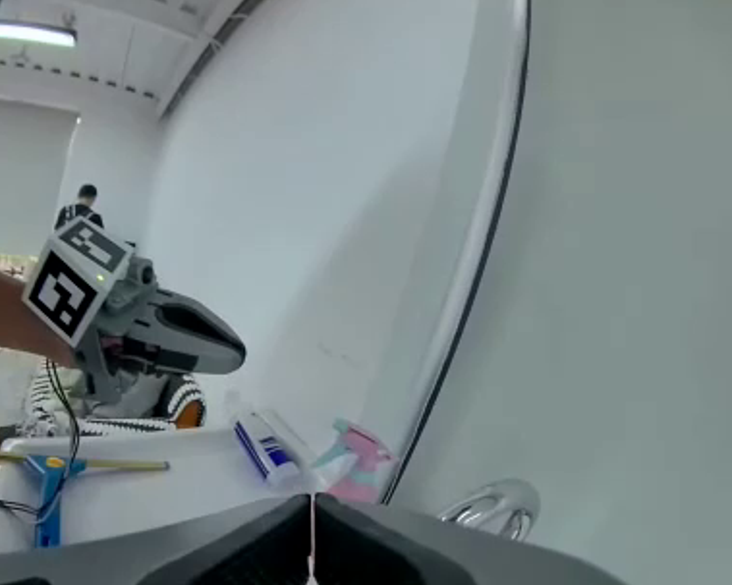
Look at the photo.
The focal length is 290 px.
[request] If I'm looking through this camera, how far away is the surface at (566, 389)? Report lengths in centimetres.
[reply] 41 centimetres
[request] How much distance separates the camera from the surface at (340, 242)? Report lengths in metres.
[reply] 0.55 metres
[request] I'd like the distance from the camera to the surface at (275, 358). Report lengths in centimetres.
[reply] 62 centimetres
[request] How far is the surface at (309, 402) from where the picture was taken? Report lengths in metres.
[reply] 0.52 metres
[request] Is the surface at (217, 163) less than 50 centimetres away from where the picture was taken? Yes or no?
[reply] no
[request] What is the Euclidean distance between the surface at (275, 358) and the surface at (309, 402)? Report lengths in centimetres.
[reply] 16 centimetres
